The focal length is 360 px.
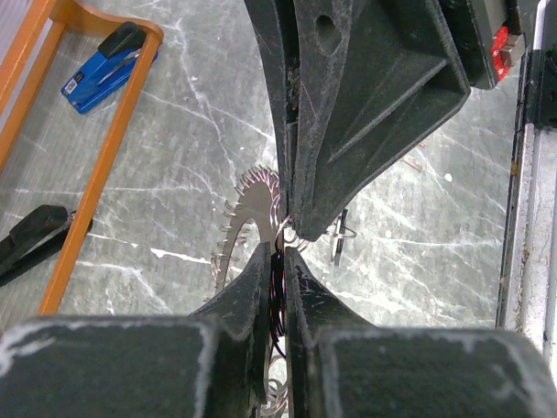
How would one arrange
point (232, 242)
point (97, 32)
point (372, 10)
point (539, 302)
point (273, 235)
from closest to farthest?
point (372, 10)
point (273, 235)
point (232, 242)
point (539, 302)
point (97, 32)

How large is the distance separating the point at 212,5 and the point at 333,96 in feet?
1.865

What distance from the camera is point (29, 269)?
493 millimetres

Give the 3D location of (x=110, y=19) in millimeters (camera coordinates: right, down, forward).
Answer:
(-251, -282, 532)

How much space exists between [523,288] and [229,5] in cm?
57.3

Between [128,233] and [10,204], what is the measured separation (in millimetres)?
194

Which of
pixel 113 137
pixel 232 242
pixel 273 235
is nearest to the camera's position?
pixel 273 235

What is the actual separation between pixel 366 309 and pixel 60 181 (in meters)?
0.462

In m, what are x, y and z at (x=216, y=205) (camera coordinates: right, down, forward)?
(-0.083, -0.004, 0.483)

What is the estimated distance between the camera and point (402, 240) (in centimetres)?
43.9

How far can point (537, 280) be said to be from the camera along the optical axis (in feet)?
1.337

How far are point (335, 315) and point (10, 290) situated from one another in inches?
21.94

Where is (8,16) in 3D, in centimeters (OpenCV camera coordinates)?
(-30.8, -21.9, 41.1)

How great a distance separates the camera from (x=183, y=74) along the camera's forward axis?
1.785 feet

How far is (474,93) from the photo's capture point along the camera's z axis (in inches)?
18.72

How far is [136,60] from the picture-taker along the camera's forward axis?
1.757ft

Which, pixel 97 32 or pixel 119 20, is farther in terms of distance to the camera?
pixel 97 32

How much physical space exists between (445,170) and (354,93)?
1.278 ft

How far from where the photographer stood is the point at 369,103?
0.392ft

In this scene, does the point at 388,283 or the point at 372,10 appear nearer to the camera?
the point at 372,10

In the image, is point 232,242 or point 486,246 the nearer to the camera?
point 232,242

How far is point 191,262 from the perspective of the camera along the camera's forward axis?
0.467m

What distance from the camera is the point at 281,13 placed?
0.334ft
